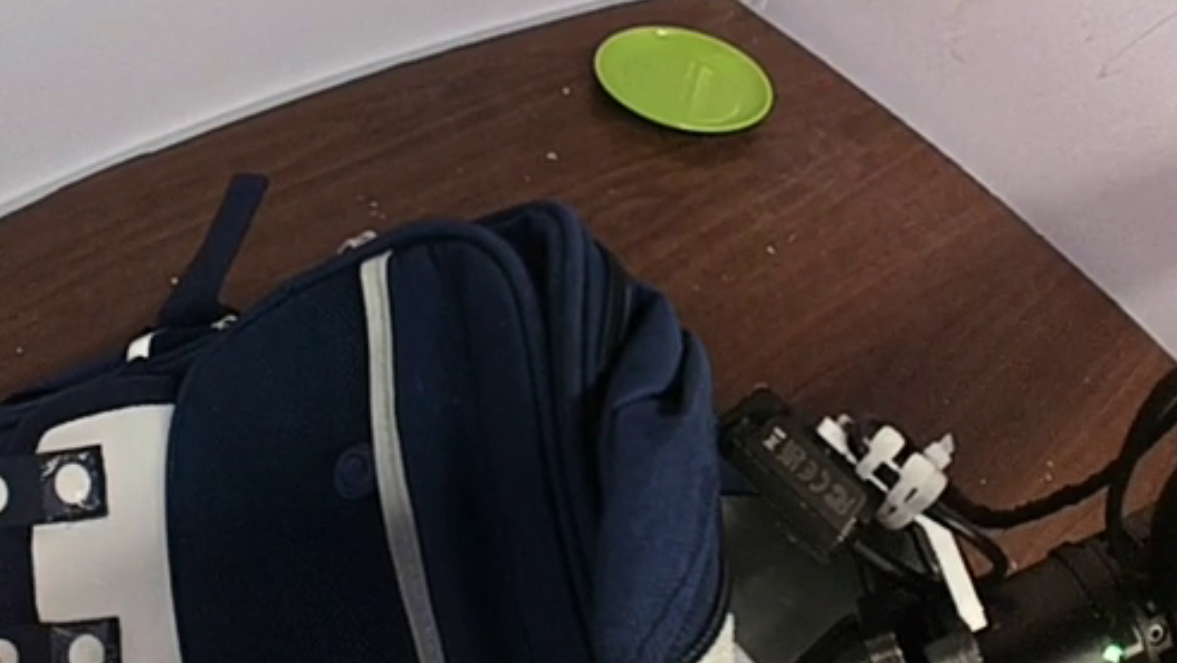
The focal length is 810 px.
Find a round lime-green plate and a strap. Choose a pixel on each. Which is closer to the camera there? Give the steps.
Round lime-green plate: at (687, 80), depth ≈ 67.1 cm
Strap: at (192, 305), depth ≈ 44.4 cm
Compare the depths: 44.4 < 67.1
Answer: strap
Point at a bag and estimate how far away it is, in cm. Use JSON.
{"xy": [271, 582], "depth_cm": 21.3}
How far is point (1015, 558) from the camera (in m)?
0.427
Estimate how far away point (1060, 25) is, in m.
0.606
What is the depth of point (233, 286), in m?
0.465
